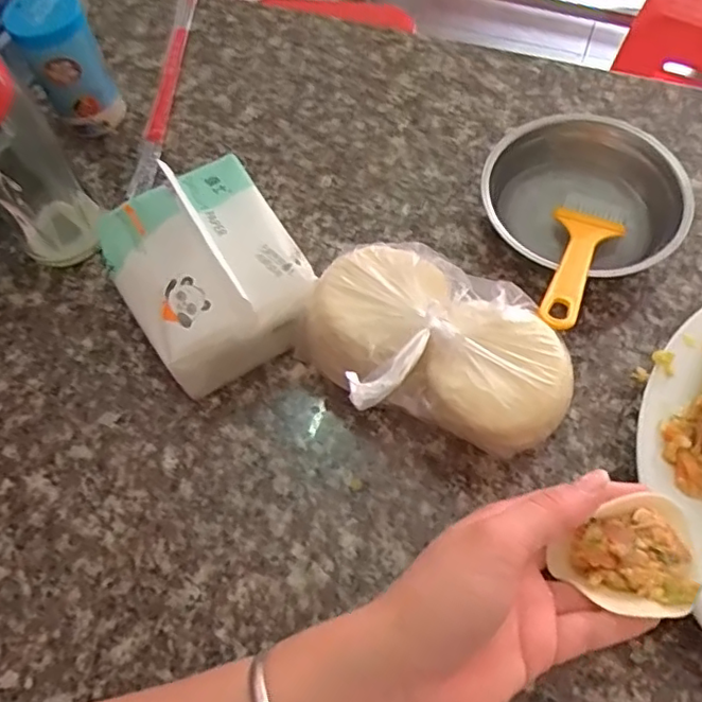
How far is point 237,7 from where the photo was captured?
52.9 cm

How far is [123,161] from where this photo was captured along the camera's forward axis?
1.560 feet

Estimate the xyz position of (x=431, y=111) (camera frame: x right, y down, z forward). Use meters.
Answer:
(0.059, -0.177, 0.469)

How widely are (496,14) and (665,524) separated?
5.138 feet

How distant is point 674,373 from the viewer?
341 millimetres

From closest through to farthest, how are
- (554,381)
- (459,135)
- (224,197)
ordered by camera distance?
(554,381), (224,197), (459,135)

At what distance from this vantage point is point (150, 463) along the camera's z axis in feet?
1.191

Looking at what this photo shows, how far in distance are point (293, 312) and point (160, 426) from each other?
10.2 centimetres

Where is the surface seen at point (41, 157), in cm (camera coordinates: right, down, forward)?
(-18.0, -11.3, 37.1)

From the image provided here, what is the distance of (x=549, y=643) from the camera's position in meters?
0.272

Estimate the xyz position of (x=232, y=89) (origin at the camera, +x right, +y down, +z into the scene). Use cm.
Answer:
(-9.2, -20.3, 49.0)

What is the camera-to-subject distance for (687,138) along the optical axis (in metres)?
0.444

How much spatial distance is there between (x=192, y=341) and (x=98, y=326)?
0.334 ft

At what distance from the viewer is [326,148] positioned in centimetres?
45.9

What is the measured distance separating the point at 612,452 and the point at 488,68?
0.999ft

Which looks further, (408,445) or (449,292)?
(408,445)

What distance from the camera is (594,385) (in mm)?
367

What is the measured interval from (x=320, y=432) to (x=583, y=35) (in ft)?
5.138

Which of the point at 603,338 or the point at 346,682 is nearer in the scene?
the point at 346,682

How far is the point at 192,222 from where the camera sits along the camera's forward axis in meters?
0.350

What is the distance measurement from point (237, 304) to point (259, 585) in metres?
0.144

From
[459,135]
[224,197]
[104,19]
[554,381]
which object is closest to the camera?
[554,381]

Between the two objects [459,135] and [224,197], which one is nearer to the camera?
[224,197]
